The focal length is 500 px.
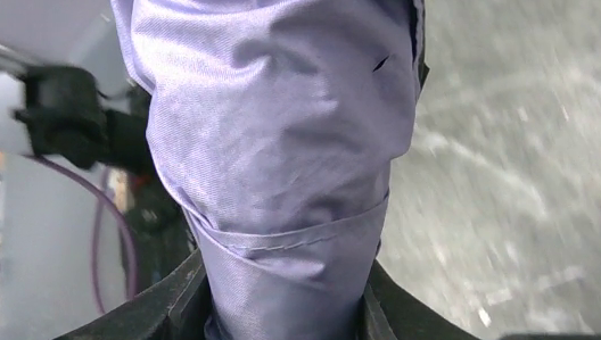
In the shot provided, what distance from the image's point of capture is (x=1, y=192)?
2.953 ft

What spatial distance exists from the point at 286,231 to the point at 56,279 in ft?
2.28

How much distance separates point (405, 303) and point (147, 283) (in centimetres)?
48.3

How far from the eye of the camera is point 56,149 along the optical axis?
475 mm

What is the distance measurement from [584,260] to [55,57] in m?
0.81

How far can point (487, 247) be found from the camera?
30.5 cm

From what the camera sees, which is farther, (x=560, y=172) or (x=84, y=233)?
(x=84, y=233)

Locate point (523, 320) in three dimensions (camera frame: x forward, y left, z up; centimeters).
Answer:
(28.2, -13.0, -8.8)

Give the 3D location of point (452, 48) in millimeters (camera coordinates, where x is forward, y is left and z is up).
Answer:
(354, -109, 87)

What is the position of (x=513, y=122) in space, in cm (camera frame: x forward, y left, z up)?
(31.2, -13.6, 3.0)

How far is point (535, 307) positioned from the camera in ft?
0.92

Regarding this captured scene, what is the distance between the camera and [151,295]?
0.10 m

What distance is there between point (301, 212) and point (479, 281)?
25.0 cm

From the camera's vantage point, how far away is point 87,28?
0.78 meters

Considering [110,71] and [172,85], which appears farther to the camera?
[110,71]

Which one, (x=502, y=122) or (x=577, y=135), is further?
(x=502, y=122)

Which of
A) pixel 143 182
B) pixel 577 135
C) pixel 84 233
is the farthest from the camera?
pixel 84 233

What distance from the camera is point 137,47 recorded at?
93 mm

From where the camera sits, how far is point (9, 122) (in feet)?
1.48

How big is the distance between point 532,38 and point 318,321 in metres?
0.29

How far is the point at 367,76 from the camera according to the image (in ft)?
0.29

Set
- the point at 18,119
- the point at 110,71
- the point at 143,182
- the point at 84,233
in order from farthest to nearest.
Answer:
1. the point at 110,71
2. the point at 84,233
3. the point at 143,182
4. the point at 18,119

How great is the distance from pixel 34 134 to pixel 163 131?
0.43m
